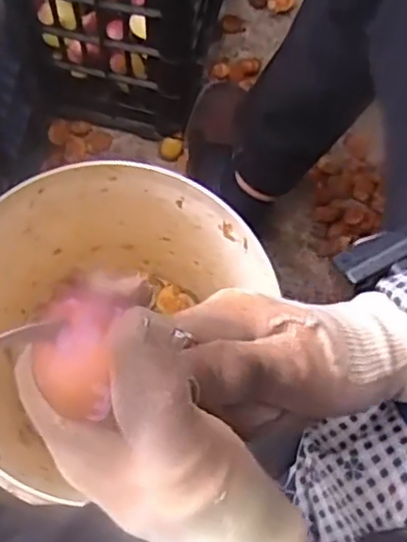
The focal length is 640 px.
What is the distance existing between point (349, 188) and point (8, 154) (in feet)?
1.360

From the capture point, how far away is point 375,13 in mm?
462

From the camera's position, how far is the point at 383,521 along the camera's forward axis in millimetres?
314

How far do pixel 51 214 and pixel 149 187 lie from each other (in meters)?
0.092

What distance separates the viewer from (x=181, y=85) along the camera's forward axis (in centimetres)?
72.9

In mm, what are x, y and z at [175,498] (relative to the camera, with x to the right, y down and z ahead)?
(-11, 82, 231)

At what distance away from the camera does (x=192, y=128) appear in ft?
2.488

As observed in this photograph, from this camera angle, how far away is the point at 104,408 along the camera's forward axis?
0.744ft

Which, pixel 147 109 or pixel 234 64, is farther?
pixel 234 64

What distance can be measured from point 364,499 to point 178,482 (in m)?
0.132

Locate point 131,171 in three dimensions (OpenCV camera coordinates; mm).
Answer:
(-58, -79, 506)

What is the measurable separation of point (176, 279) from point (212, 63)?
319 mm

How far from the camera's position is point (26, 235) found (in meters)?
0.549

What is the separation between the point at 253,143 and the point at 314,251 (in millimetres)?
206

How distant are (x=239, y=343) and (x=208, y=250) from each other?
315 millimetres

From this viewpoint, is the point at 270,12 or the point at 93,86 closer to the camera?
the point at 93,86

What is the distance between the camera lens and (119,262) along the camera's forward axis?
0.709m

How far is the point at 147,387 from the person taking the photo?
216 mm

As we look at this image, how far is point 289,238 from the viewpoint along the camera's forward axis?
77.7cm

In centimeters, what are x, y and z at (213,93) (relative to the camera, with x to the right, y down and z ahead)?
(1.0, -21.3, 77.5)
